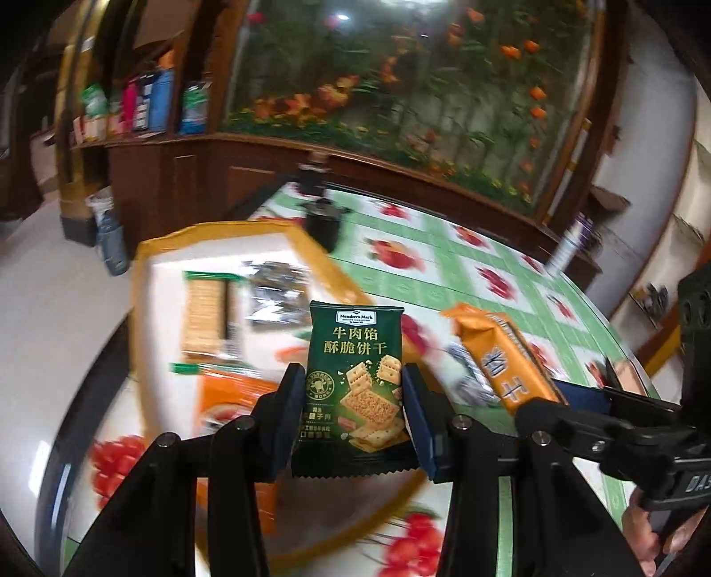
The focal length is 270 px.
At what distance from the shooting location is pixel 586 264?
1212mm

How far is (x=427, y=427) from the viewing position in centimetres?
8.0

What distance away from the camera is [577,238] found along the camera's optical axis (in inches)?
20.99

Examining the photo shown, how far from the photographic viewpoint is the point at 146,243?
215mm

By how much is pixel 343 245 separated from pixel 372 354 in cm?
29.7

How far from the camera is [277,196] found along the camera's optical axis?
0.488m

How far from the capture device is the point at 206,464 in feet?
0.204

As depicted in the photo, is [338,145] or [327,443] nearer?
[327,443]

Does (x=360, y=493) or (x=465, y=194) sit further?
(x=465, y=194)

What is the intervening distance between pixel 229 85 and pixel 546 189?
5.749 feet

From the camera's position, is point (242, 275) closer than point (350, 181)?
Yes

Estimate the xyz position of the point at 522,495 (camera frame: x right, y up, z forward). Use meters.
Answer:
(0.047, -0.055, 0.050)

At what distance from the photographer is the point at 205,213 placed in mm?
1275

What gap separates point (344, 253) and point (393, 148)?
103.5 centimetres

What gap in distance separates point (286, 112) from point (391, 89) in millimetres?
492

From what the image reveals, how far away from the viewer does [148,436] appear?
104mm

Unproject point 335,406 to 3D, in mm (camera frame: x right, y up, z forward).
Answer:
(-8, -48, 115)
